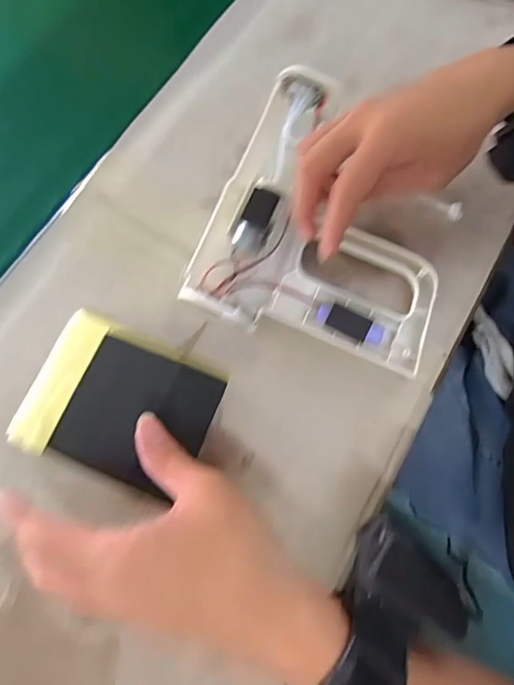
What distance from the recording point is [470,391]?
0.432 m

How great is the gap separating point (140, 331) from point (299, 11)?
1.112 feet

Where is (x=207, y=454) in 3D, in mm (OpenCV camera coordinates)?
(-32, 74, 360)

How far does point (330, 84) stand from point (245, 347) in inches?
8.99

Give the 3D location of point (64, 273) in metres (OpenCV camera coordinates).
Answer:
(-0.154, -0.062, 0.396)

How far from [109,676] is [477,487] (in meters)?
0.292

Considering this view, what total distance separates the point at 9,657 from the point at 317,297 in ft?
0.989

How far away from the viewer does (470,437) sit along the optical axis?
0.410 m

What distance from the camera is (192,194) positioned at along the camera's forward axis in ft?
1.275

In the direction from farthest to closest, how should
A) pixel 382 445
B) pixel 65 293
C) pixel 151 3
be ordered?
pixel 151 3, pixel 65 293, pixel 382 445

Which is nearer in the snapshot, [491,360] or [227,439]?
[227,439]

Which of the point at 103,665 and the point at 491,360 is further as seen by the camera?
the point at 491,360

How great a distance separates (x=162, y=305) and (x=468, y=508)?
1.006 ft

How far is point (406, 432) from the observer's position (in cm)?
34.5

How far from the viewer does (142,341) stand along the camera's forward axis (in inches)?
14.66

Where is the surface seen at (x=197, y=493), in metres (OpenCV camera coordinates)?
(-0.030, 0.079, 0.286)

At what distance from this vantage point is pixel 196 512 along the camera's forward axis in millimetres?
281

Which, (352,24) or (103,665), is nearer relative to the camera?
(103,665)

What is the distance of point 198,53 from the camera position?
1.339 feet

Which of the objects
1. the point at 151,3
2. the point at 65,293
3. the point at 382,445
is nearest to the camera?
the point at 382,445

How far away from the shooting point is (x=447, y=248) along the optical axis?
0.350 meters

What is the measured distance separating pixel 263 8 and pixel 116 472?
423 millimetres

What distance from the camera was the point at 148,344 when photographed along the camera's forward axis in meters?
0.371
